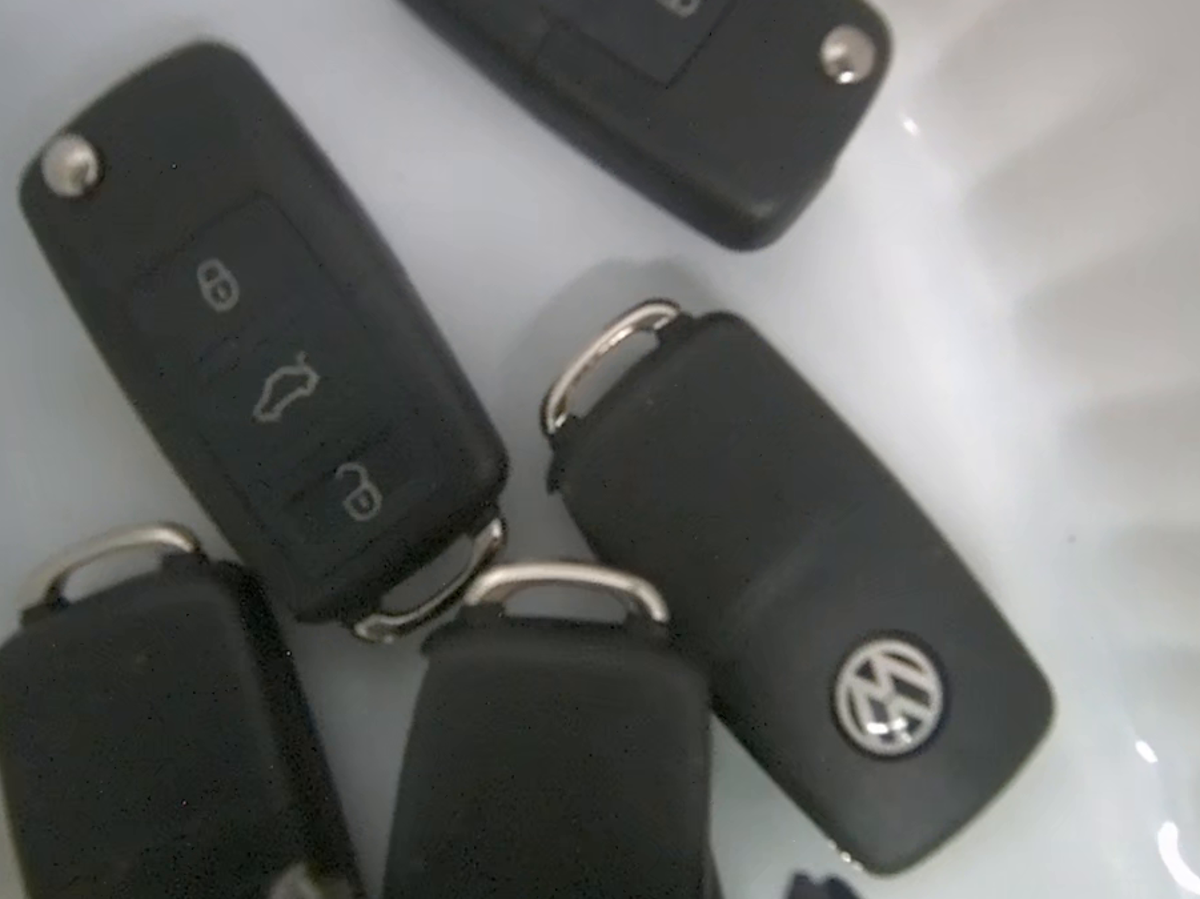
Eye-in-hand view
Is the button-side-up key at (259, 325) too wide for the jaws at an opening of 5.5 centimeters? nope
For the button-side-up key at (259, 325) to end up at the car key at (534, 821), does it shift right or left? right
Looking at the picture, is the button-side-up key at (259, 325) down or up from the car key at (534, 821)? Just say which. up
